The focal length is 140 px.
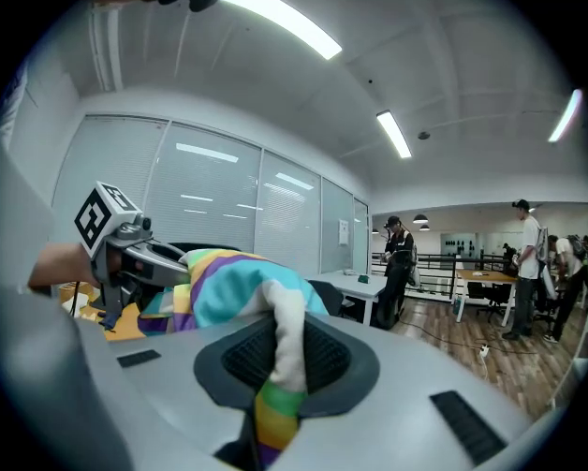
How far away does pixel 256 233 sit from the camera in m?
1.51

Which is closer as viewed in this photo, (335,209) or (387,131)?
(387,131)

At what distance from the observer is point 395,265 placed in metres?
1.13

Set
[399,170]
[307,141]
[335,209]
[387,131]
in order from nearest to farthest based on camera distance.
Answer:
[387,131]
[307,141]
[335,209]
[399,170]

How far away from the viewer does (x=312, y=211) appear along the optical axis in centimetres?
209.6

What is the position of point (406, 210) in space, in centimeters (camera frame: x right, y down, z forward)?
(275.4, -63.5, 291.0)

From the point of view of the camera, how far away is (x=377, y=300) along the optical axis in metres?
1.21

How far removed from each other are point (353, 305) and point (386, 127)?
2.43m

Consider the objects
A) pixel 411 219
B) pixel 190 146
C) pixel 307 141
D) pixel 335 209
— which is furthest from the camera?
pixel 411 219

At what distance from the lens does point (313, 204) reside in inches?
82.97

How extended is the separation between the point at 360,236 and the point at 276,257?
2365 millimetres

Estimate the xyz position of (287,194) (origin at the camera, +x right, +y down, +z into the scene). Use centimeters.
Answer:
(-7.9, -53.8, 180.6)

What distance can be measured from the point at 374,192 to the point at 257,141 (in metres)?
3.39

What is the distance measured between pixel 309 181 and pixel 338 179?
0.86 metres

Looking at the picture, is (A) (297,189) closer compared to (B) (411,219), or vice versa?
(A) (297,189)

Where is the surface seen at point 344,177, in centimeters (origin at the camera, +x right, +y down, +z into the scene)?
(104.1, -121.3, 274.9)

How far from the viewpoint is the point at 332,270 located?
2.39m

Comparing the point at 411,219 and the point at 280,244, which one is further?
the point at 411,219

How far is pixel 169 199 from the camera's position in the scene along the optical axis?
976 millimetres

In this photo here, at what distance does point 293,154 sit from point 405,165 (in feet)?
10.01

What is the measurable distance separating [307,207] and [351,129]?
1.96 metres

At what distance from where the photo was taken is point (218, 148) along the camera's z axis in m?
1.24

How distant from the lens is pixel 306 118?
6.818 ft
